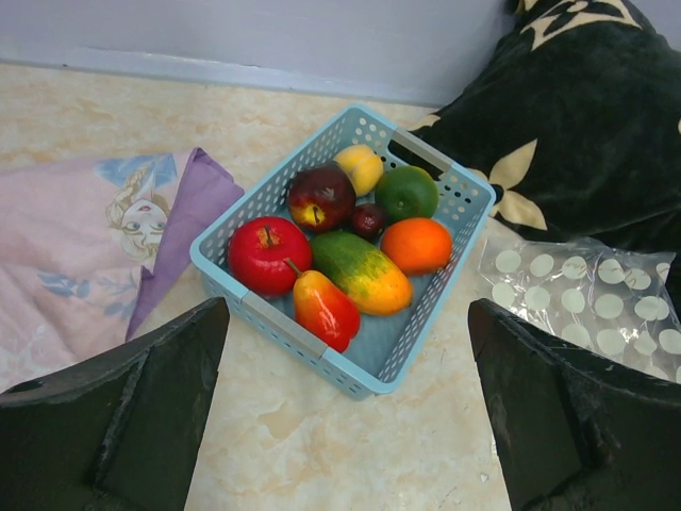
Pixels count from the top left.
Would a block dropped immediately to the image-right of the glossy red apple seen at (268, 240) crowd the space between the glossy red apple and the green fruit seen at (405, 191)?
yes

Counting items across the picture from one side, which side, right or left, should you count from for the orange toy fruit seen at (417, 244) to be counted after the glossy red apple?
left

Would nudging the green fruit seen at (405, 191) a little to the right in the camera's view make the gap between the green fruit seen at (405, 191) and the gripper smaller or larger?
larger

